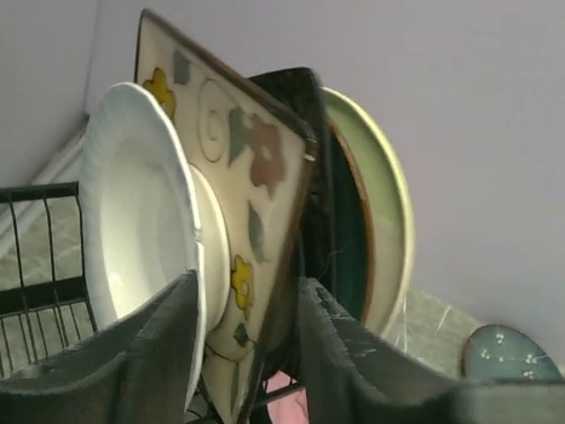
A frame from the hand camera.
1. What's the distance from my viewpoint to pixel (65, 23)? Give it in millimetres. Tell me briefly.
557mm or so.
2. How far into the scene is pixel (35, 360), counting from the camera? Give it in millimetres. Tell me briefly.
490mm or so.
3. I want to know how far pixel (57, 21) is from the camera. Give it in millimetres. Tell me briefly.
Depth: 535mm.
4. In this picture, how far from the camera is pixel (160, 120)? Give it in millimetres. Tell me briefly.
241mm from the camera.
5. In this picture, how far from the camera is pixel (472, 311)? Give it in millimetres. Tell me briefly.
About 812mm.
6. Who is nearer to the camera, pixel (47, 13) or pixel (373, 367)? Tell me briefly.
I'd say pixel (373, 367).
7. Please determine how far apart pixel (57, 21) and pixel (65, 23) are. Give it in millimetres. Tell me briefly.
Around 22mm, point to point.
